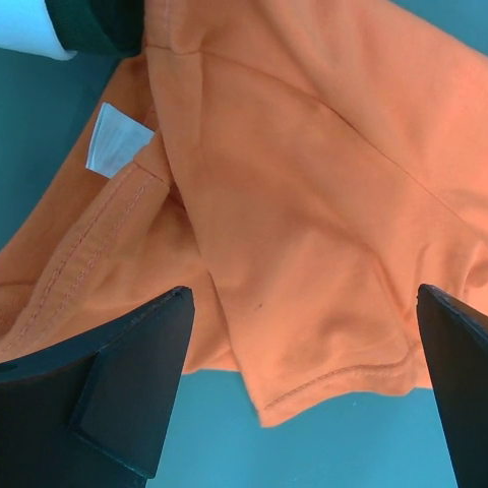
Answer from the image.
- Which direction of camera yaw, right or left, would take the orange t-shirt @ 342,158 farther from the middle of the image?
- left
- Which way, right or left, would I slide the gripper in a photo edit to move it toward the white label @ 118,137?
- left
- If the gripper slid straight sideways into the white label @ 118,137, which side of the white label @ 118,137, as the camera sees it, would take the hit, right or left?
- right
